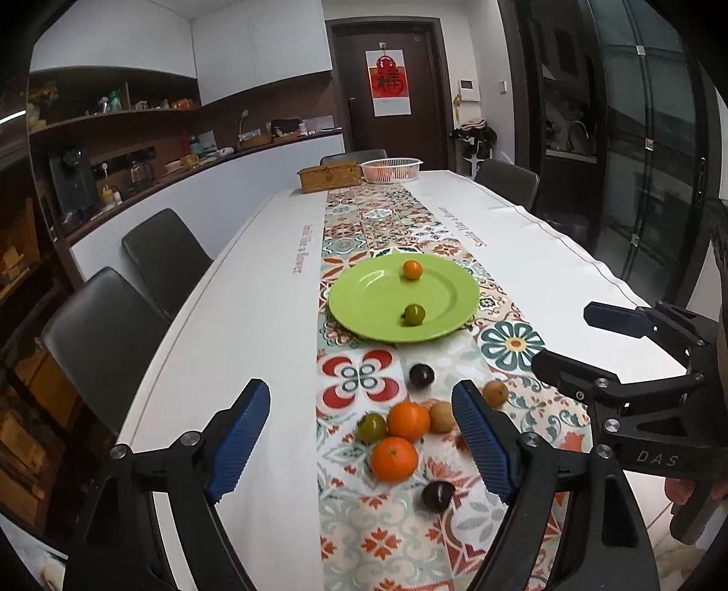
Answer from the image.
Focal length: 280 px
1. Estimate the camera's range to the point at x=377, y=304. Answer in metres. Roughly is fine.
about 0.41 metres
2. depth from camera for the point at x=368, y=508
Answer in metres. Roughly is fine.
about 0.19 metres
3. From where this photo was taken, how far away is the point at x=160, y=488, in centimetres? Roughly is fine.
about 6 centimetres
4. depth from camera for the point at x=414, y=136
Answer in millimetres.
about 2161 millimetres
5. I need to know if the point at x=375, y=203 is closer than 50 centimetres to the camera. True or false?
false
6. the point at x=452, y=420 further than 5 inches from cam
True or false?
true
